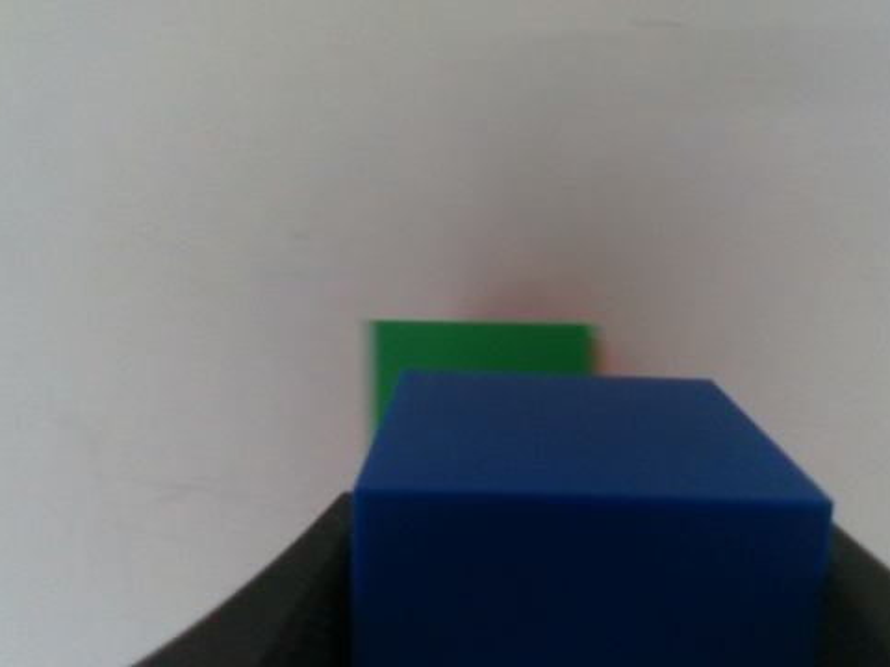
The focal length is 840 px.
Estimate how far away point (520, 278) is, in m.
0.279
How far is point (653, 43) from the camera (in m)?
0.278
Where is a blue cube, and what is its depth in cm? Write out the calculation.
Position in the image: (594, 521)
Endpoints: (355, 518), (829, 518)
Size in the image = 829 - 355 = 474 px
Actual size ~ 5.6 cm
Depth = focal length * actual size / size in the image = 840 * 5.6 / 474 = 9.9 cm
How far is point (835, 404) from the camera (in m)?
0.278
